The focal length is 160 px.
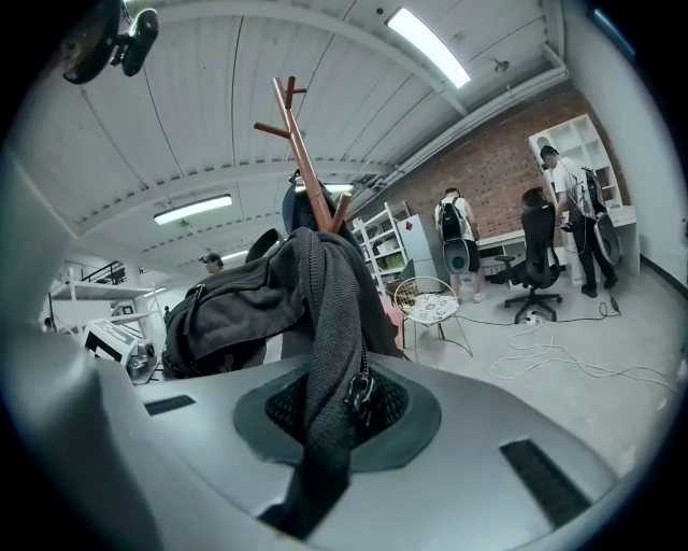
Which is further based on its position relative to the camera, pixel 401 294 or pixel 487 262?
pixel 487 262

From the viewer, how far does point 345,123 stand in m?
1.735

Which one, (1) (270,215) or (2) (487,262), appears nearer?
(2) (487,262)

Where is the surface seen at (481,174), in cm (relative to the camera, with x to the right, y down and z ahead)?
(221.5, -158.6, 191.7)

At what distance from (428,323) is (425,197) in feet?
9.143

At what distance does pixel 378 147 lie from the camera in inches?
96.74

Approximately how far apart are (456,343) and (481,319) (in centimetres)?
52.6

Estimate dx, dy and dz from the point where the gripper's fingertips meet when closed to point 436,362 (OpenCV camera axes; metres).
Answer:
(0.826, 0.732, 1.106)

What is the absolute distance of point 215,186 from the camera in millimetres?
1918

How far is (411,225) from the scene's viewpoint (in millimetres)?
2781

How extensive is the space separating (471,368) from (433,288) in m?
1.862

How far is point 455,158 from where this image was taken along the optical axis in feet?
7.027

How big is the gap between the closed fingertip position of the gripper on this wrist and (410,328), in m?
2.151

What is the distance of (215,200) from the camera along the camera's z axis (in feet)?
5.851

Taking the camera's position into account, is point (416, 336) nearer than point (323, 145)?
Yes

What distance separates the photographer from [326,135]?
6.135ft

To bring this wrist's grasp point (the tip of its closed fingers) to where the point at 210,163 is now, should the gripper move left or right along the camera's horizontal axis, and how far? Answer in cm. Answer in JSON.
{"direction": "left", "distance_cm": 171.4}

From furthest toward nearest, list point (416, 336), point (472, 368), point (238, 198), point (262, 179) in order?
1. point (238, 198)
2. point (262, 179)
3. point (416, 336)
4. point (472, 368)

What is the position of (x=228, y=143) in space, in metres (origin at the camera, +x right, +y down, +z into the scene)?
(-1.365, -1.530, 1.369)

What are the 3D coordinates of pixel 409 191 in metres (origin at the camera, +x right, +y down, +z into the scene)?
(1.391, -1.754, 3.125)

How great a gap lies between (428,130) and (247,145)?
114.29 inches

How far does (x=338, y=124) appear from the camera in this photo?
5.657 ft

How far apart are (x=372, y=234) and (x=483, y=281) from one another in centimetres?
280.7

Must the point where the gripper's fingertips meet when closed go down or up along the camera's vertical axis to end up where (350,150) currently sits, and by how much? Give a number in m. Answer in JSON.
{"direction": "up", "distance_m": 2.128}

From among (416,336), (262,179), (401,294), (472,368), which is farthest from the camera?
(262,179)

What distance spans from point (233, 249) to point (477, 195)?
6.179 metres

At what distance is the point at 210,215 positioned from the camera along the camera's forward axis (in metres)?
2.580
